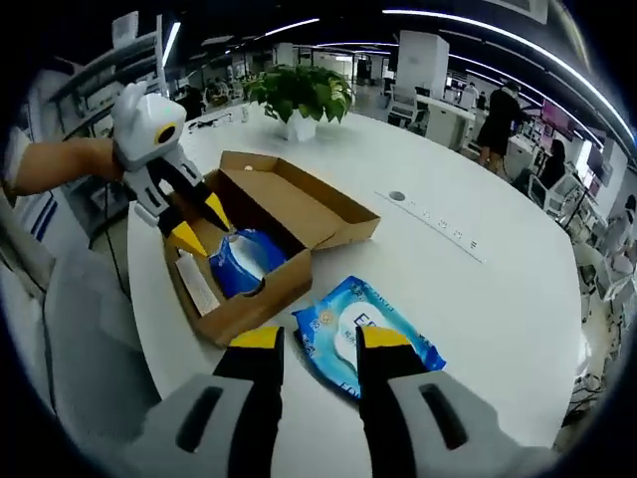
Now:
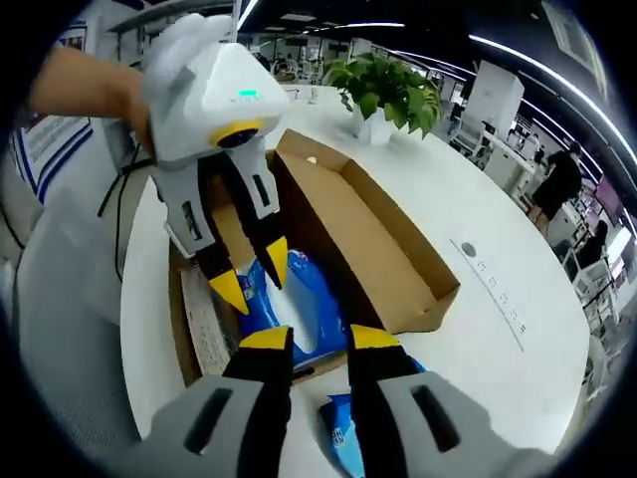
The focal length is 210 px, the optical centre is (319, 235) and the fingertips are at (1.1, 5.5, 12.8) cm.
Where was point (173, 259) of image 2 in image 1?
[167, 253]
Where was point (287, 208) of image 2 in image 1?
[237, 205]
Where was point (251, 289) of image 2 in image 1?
[223, 258]
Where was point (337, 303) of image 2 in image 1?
[281, 251]
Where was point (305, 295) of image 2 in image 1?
[259, 251]
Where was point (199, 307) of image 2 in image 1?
[193, 279]
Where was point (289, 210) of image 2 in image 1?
[238, 206]
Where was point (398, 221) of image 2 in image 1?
[322, 191]
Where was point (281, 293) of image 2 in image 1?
[242, 252]
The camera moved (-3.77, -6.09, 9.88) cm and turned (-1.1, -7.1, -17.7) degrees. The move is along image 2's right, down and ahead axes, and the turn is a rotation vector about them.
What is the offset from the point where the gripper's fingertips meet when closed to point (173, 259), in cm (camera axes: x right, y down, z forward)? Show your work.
Match in image 1: (167, 253)
Lens distortion: too large to triangulate
Depth by eye ≈ 16.5 cm
Right of the camera ≈ -13.9 cm
Down from the camera ≈ 2.3 cm
From the fingertips = (right, down, depth) − fingertips = (-13.9, 2.3, 16.5) − (1.1, 5.5, 12.8) = (-15.0, -3.2, 3.7) cm
Between the fingers? no
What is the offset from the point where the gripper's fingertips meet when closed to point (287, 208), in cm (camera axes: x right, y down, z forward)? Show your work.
Match in image 1: (237, 205)
Lens distortion: too large to triangulate
Depth by eye ≈ 28.6 cm
Right of the camera = (x − centre x) × depth ÷ focal length = (287 − 319) × 28.6 ÷ 210 = -4.4 cm
Down from the camera = (y − centre y) × depth ÷ focal length = (208 − 235) × 28.6 ÷ 210 = -3.7 cm
From the fingertips = (right, down, depth) − fingertips = (-4.4, -3.7, 28.6) − (1.1, 5.5, 12.8) = (-5.5, -9.2, 15.8) cm
Between the fingers? no
